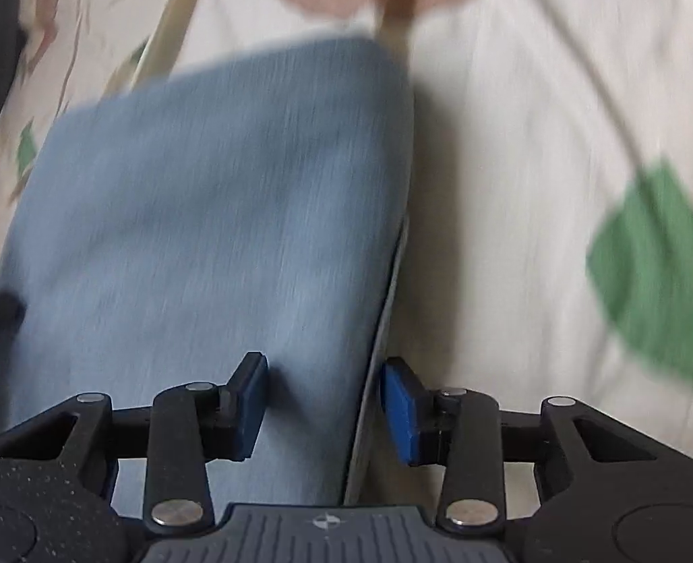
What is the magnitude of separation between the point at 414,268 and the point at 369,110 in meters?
0.063

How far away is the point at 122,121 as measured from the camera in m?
0.234

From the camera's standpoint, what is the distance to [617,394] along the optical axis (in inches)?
5.80

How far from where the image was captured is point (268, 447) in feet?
0.489

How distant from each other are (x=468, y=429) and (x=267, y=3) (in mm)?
290

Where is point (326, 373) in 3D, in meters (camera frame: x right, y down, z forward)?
(-0.006, 0.027, 0.148)

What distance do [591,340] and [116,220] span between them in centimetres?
21.2

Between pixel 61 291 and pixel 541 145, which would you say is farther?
pixel 61 291

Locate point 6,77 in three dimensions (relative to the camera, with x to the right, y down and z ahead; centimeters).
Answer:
(-48.7, -28.6, 55.8)

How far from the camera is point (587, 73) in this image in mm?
168

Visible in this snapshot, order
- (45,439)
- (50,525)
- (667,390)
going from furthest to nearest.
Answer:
(667,390) → (45,439) → (50,525)

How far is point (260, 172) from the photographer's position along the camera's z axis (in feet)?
0.633

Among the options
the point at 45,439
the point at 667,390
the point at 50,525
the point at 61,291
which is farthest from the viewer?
the point at 61,291

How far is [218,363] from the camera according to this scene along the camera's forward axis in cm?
17.5

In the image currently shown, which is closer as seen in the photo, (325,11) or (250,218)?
(250,218)

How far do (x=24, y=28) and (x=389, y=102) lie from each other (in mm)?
645

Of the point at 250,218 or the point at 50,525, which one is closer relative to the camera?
the point at 50,525

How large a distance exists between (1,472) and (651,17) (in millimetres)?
241

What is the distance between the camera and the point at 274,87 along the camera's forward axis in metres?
0.196

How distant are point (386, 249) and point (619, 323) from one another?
0.277 ft

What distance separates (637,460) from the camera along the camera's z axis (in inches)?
2.91

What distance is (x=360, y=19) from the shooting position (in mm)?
231

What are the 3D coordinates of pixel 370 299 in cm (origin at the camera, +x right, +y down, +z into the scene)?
(0.8, 0.6, 16.7)
